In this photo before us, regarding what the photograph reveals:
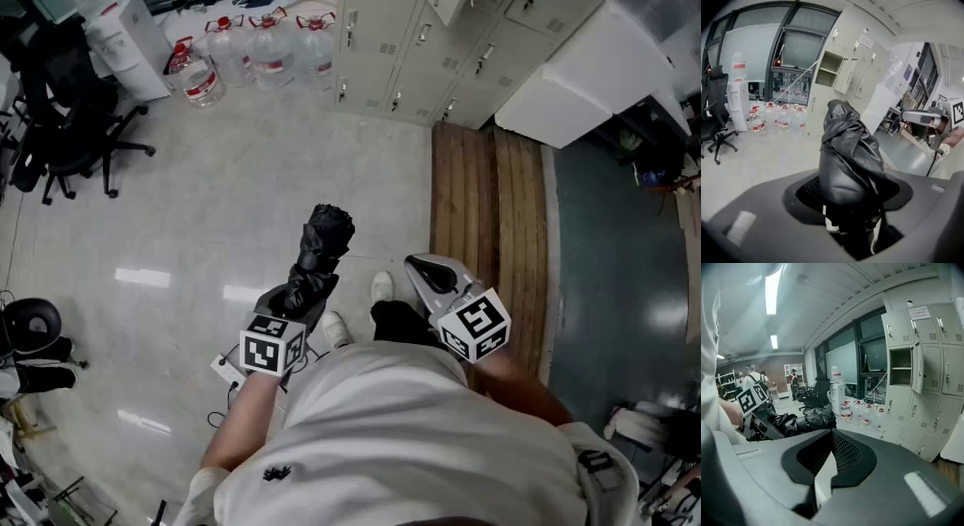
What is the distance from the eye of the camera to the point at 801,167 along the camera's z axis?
1.013m

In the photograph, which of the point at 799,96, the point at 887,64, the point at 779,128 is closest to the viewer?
the point at 887,64

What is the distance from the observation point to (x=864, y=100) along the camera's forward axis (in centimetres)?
112.3

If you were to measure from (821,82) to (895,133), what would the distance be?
2594mm

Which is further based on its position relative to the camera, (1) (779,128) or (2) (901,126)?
(2) (901,126)

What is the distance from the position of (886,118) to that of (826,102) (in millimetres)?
1601

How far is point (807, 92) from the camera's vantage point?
78.20 inches

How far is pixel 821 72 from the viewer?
1093mm

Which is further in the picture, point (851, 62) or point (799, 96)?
point (799, 96)

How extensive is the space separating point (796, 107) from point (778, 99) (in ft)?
2.451

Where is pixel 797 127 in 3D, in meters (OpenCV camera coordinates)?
(-0.635, -0.077, 1.370)

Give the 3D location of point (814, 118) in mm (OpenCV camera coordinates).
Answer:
(-276, -188, 1162)

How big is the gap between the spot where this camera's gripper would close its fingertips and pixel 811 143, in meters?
1.323

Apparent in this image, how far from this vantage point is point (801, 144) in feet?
4.238

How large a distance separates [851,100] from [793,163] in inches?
49.17

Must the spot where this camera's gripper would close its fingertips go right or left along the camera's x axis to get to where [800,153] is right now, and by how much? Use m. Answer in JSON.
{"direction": "left", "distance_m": 0.529}

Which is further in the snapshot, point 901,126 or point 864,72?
point 901,126

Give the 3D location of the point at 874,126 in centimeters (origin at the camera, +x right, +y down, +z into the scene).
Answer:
(85.7, -11.3, 144.1)

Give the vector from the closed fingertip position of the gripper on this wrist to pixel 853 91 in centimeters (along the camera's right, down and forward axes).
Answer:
(25.9, -62.9, 90.2)

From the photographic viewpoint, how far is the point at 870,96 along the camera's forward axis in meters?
1.097

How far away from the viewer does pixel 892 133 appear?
207.7cm

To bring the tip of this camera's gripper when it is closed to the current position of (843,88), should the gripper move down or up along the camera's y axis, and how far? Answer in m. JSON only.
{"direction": "up", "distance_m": 0.547}

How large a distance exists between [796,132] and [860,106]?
124.7 cm

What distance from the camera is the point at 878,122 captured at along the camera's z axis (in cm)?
139.6

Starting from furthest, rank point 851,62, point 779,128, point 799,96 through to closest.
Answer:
point 799,96 > point 779,128 > point 851,62

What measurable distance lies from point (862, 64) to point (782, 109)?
4.474ft

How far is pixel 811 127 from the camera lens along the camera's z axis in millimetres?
1235
